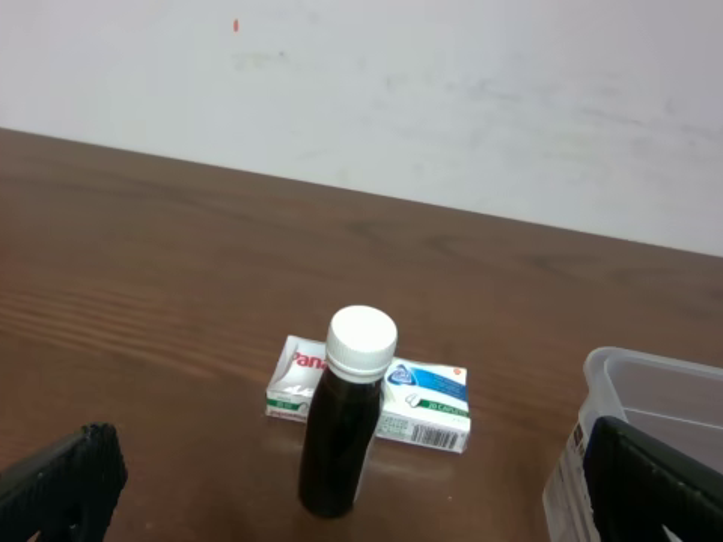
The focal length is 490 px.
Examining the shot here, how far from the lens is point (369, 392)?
0.706 ft

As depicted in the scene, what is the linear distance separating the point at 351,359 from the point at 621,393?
14.7 centimetres

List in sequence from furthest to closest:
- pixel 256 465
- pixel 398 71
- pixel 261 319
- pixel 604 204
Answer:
pixel 604 204 → pixel 398 71 → pixel 261 319 → pixel 256 465

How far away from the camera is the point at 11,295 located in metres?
0.355

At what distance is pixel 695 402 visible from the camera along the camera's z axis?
0.250 m

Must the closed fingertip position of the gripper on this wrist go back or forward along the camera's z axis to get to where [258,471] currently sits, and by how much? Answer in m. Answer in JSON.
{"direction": "forward", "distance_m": 0.173}

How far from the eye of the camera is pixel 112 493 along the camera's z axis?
90 mm

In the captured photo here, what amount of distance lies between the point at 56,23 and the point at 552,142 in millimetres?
593

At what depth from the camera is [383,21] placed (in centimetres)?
52.3

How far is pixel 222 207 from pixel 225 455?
1.051ft

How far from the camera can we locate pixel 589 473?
0.096m

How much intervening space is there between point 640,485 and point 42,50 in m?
0.720

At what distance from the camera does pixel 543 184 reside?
59.6cm

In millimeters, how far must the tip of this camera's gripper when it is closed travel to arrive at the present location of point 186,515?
189

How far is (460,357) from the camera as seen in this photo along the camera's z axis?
379 mm

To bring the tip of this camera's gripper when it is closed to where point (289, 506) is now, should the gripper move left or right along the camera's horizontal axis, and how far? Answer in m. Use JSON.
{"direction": "left", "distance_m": 0.033}

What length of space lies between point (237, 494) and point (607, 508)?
213 millimetres

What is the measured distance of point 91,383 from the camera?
0.300 metres

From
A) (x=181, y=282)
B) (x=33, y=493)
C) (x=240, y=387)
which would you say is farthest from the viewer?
(x=181, y=282)

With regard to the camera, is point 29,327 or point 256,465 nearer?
point 256,465

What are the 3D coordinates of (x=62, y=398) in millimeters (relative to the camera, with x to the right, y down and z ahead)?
(-181, 77, 286)

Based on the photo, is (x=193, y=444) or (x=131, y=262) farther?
(x=131, y=262)

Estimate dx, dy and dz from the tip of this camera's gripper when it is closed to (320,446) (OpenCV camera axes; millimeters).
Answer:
(-14, 47, 130)

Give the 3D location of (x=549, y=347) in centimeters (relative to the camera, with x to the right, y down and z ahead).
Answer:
(15.4, 6.3, 40.9)

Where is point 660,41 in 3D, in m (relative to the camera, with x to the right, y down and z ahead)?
(0.304, -0.234, 0.508)

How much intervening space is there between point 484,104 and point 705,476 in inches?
21.21

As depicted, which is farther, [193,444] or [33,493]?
[193,444]
